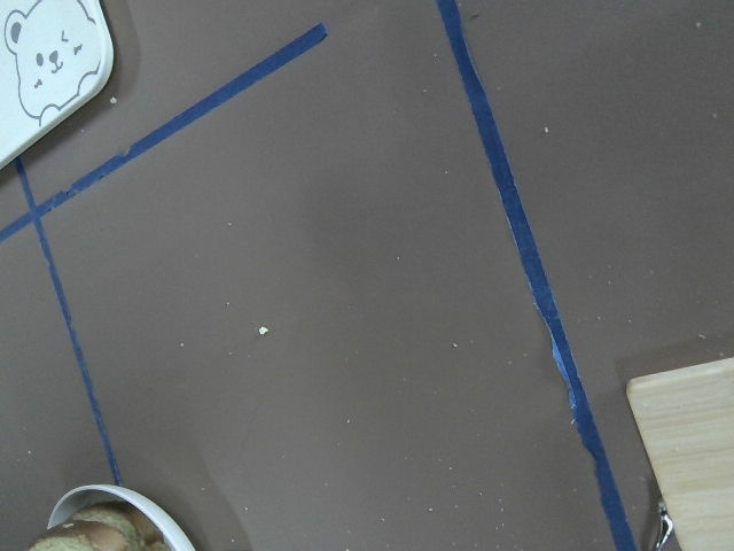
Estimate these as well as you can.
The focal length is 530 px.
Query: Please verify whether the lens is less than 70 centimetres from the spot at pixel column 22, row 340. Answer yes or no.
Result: yes
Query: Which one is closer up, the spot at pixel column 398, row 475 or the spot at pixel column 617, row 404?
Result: the spot at pixel column 617, row 404
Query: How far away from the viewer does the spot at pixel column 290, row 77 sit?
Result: 33.4 centimetres
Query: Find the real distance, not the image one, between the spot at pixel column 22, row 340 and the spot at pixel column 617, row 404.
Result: 51.0 centimetres
